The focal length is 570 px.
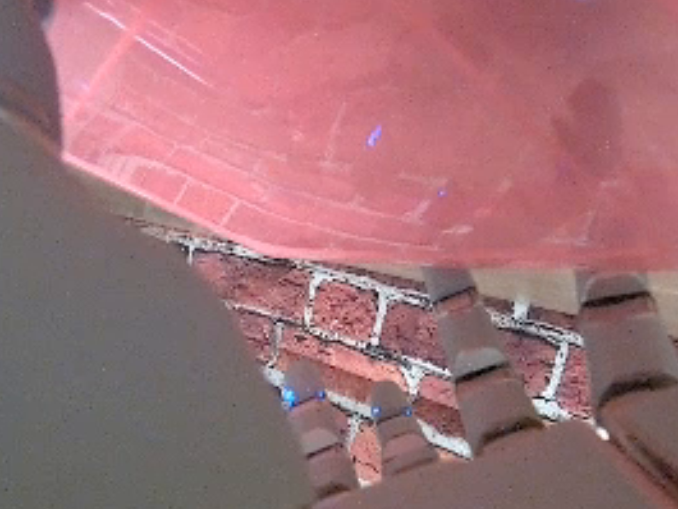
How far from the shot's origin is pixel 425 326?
2.045ft

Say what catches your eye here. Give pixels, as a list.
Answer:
- pencil case (425, 39)

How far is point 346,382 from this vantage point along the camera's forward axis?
25.82 inches

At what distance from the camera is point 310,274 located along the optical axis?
69.9 cm

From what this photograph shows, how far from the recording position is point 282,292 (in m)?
0.71
